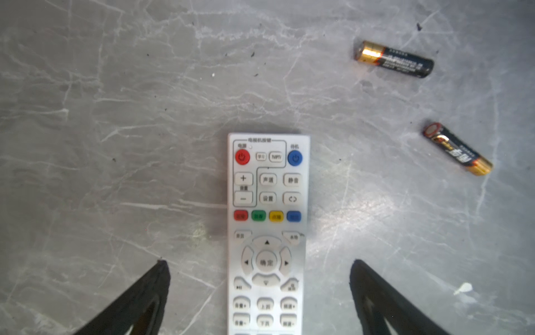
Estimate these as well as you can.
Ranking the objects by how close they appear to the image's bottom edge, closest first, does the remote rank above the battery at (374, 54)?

Yes

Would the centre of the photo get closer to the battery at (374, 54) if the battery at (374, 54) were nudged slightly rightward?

No

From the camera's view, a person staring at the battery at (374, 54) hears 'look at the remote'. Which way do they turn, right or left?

Left

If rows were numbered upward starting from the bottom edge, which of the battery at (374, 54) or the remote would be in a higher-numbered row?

The battery

